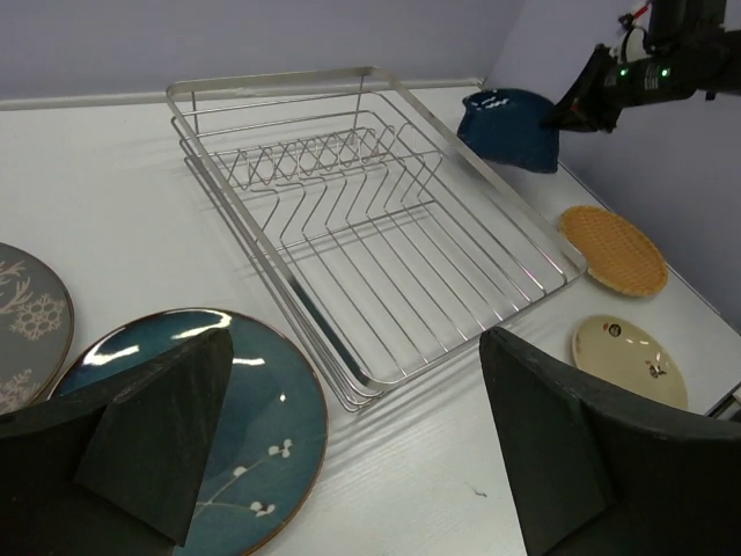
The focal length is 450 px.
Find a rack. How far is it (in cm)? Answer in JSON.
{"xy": [391, 248], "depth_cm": 57.1}
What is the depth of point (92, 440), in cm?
7.6
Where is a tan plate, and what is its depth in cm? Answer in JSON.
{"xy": [610, 348], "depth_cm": 56.9}
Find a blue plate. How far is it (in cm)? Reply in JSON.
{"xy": [269, 448], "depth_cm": 37.3}
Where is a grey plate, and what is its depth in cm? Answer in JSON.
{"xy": [37, 317], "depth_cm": 38.3}
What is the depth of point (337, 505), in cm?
37.2
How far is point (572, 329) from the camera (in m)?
0.577
